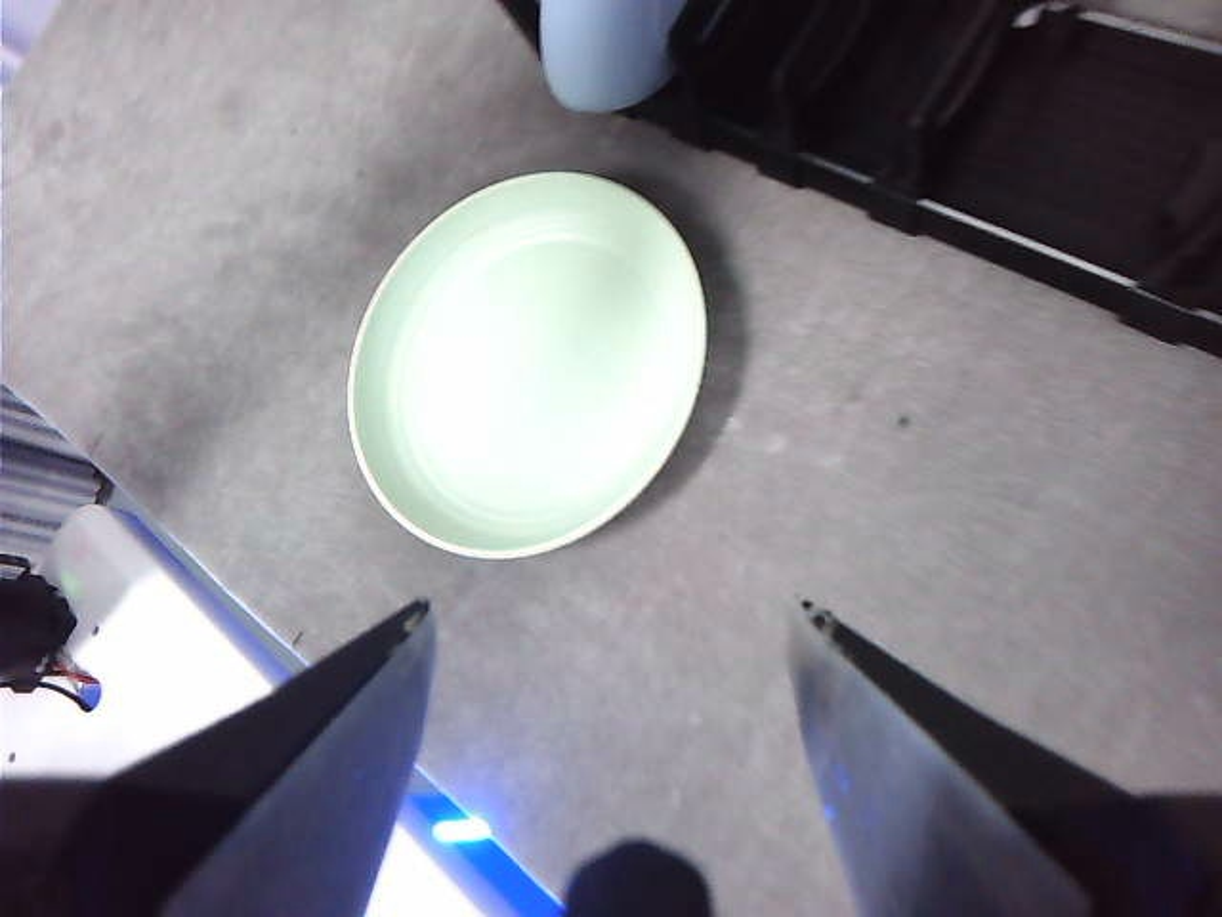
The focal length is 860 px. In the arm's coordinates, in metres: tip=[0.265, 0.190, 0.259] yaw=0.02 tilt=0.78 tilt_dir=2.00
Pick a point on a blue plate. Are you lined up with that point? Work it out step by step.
Blue plate: at (602, 54)
Spot straight below the gripper: (843, 701)
Offset right in the picture ≈ -0.073 m
Offset up in the picture ≈ 0.272 m
Picture right, in the arm's axes = (cos(yaw), sin(yaw)) = (cos(0.02), sin(0.02)) = (1.000, 0.020)
Picture up, in the arm's axes = (-sin(yaw), cos(yaw)) = (-0.020, 1.000)
Move = offset right × picture right + offset up × picture up = -0.073 × (1.000, 0.020) + 0.272 × (-0.020, 1.000) = (-0.078, 0.271) m
Target = tip + move = (0.265, 0.190) + (-0.078, 0.271) = (0.187, 0.461) m
Distance to move = √((-0.078)² + 0.271²) = 0.282 m
Lined up (within 0.02 m)? 0.282 ≥ 0.02, so no
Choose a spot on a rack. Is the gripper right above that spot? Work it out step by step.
Rack: at (955, 115)
Spot straight below the gripper: (843, 701)
Offset right in the picture ≈ 0.069 m
Offset up in the picture ≈ 0.244 m
Picture right, in the arm's axes = (cos(yaw), sin(yaw)) = (cos(0.02), sin(0.02)) = (1.000, 0.020)
Picture up, in the arm's axes = (-sin(yaw), cos(yaw)) = (-0.020, 1.000)
Move = offset right × picture right + offset up × picture up = 0.069 × (1.000, 0.020) + 0.244 × (-0.020, 1.000) = (0.064, 0.245) m
Target = tip + move = (0.265, 0.190) + (0.064, 0.245) = (0.329, 0.435) m
Distance to move = √(0.064² + 0.245²) = 0.253 m
Lined up (within 0.02 m)? 0.253 ≥ 0.02, so no
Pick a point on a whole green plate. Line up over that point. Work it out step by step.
Whole green plate: at (529, 365)
Spot straight below the gripper: (843, 701)
Offset right in the picture ≈ -0.147 m
Offset up in the picture ≈ 0.169 m
Picture right, in the arm's axes = (cos(yaw), sin(yaw)) = (cos(0.02), sin(0.02)) = (1.000, 0.020)
Picture up, in the arm's axes = (-sin(yaw), cos(yaw)) = (-0.020, 1.000)
Move = offset right × picture right + offset up × picture up = -0.147 × (1.000, 0.020) + 0.169 × (-0.020, 1.000) = (-0.150, 0.166) m
Target = tip + move = (0.265, 0.190) + (-0.150, 0.166) = (0.115, 0.356) m
Distance to move = √((-0.150)² + 0.166²) = 0.224 m
Lined up to begin with (within 0.02 m)? 0.224 ≥ 0.02, so no
